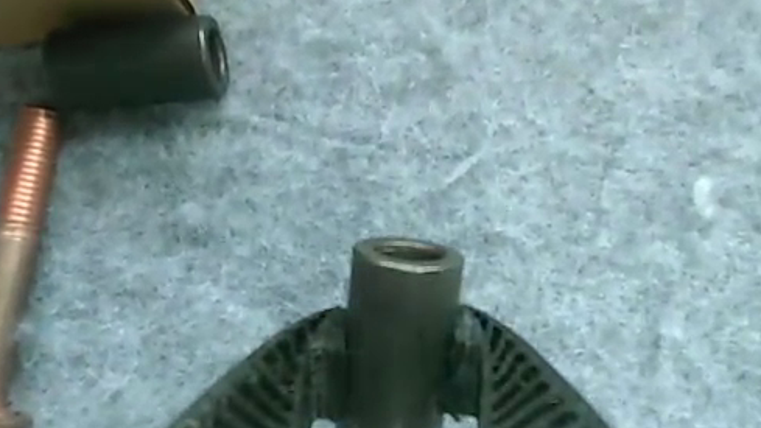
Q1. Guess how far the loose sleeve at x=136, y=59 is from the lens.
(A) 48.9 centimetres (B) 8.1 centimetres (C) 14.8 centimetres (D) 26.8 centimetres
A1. C

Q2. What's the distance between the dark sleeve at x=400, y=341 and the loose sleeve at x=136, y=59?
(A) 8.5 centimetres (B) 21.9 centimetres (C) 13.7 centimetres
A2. A

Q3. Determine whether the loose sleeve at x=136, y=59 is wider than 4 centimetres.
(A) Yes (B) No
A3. B

